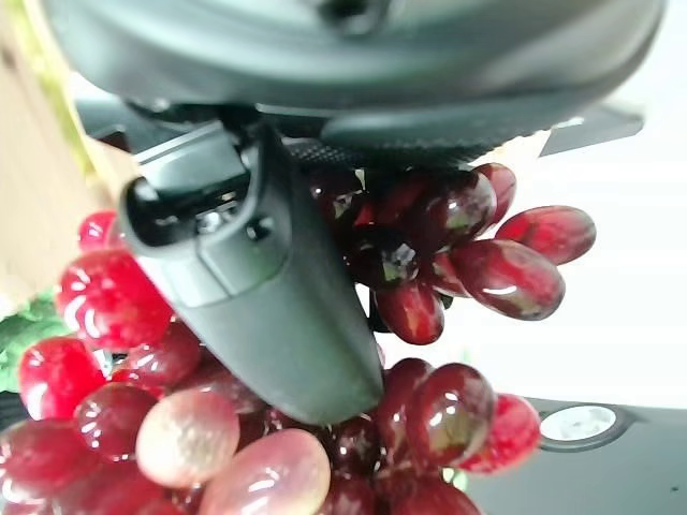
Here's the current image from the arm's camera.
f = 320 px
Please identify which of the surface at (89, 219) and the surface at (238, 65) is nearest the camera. The surface at (238, 65)
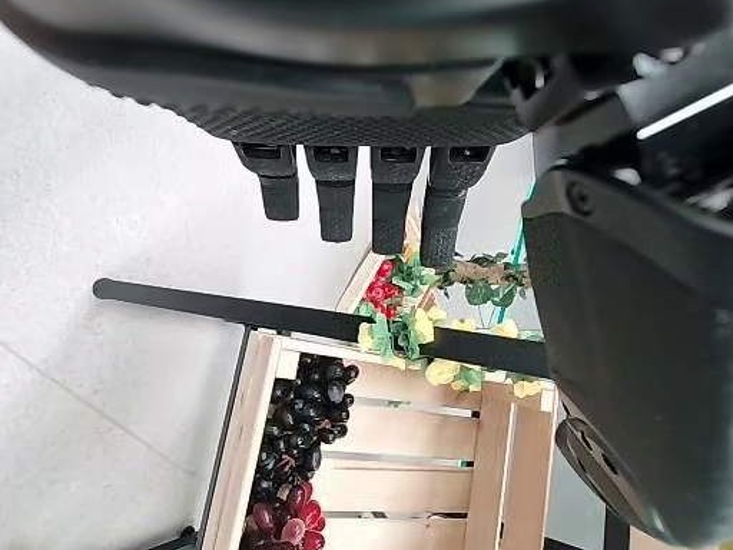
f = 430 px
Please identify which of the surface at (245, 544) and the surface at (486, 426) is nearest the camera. The surface at (245, 544)
